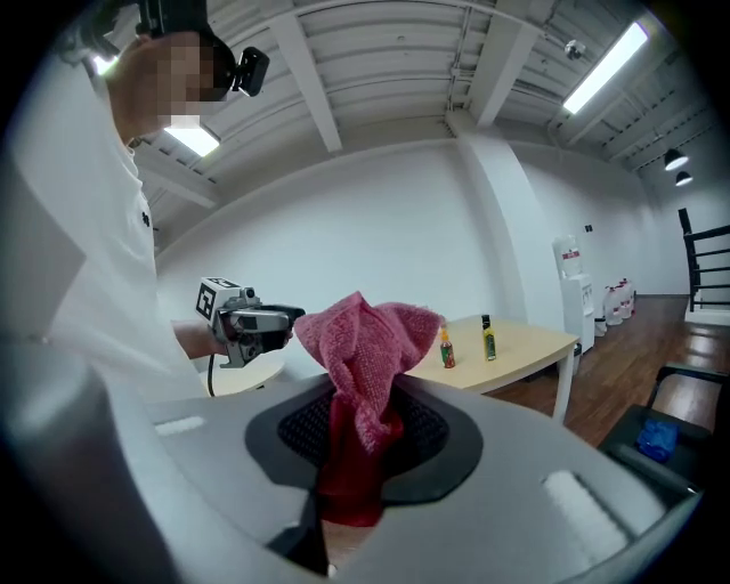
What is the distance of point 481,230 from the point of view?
1.453 meters

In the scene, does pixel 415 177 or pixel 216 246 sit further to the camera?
pixel 216 246

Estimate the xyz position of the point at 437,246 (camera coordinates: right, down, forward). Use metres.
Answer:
(0.657, -0.397, 1.502)

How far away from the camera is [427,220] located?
151.4 centimetres

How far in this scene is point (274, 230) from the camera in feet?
5.529

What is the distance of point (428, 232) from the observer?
59.55 inches

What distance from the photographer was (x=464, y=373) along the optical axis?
0.598 meters

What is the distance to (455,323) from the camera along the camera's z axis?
136.1 centimetres

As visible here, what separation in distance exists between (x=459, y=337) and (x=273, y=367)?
1.416 m

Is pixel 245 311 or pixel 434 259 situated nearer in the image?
pixel 245 311

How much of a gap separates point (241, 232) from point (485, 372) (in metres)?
2.505

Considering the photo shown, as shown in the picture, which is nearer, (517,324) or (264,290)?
(517,324)

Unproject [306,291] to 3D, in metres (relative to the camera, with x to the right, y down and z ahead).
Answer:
(-0.589, 0.017, 1.632)

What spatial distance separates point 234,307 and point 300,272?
4.882 feet

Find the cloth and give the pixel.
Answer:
(367, 343)

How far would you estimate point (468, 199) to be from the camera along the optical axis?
1.467 meters

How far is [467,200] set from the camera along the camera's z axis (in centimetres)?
146.9

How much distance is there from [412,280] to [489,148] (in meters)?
1.582
